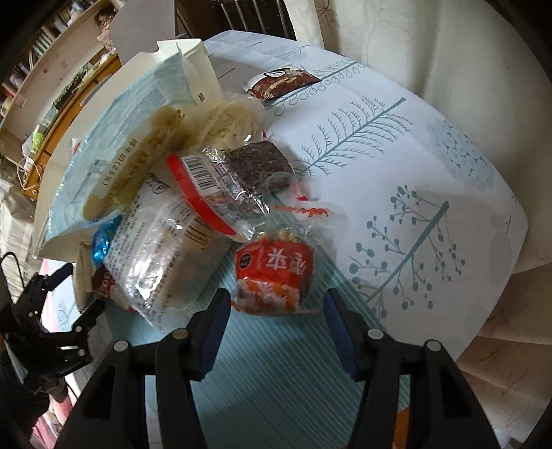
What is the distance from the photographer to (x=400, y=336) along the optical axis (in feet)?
0.36

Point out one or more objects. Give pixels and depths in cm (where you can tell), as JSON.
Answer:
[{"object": "tree-print tablecloth", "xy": [414, 180], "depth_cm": 13.3}, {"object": "pale blue bag", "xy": [111, 154], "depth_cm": 9.4}, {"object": "brown chocolate packet", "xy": [283, 83], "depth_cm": 17.0}, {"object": "red-rimmed pack", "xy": [221, 187], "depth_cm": 13.6}, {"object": "clear printed bag", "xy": [155, 256]}, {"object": "small red snack pack", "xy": [274, 276], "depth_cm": 10.8}]

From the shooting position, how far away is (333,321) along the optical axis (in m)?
0.10

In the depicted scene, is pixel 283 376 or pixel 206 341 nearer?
pixel 206 341

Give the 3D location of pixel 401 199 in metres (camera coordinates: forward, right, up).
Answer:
(0.132, 0.090, 0.027)

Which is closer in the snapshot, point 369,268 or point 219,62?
point 369,268

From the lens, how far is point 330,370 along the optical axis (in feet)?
0.37

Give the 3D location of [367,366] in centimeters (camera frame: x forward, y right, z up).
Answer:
(6.1, 3.2, -4.6)

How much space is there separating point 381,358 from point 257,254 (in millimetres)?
80

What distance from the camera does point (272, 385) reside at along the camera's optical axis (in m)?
0.12

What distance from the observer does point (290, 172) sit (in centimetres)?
13.7

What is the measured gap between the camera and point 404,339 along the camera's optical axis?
108 mm

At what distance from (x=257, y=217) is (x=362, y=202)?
0.238 feet

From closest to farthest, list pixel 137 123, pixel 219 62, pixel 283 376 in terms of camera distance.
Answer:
1. pixel 137 123
2. pixel 283 376
3. pixel 219 62

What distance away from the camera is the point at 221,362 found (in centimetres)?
13.1

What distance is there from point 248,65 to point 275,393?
0.36 metres

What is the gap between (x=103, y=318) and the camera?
0.17 meters

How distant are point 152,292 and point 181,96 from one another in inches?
5.34
